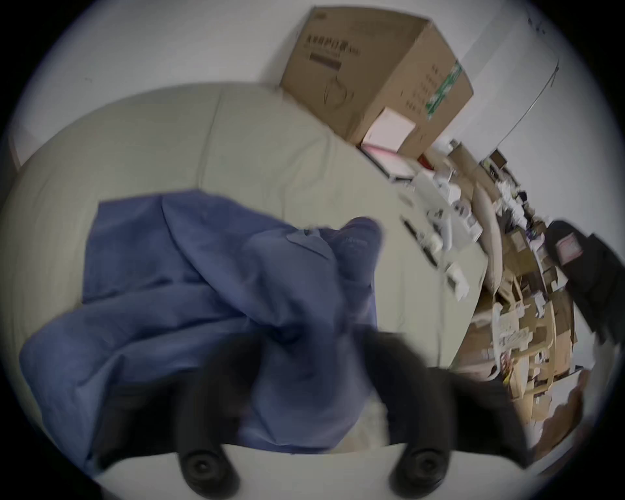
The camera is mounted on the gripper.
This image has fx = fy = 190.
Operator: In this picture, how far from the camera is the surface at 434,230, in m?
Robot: Approximately 0.427 metres.
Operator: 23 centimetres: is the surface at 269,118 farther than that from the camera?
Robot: yes
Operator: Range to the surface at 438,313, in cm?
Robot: Depth: 28.0 centimetres.
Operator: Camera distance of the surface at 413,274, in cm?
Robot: The depth is 30.4 centimetres.
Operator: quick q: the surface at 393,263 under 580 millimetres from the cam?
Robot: yes
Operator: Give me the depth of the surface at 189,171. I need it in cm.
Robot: Looks like 23.4 centimetres.
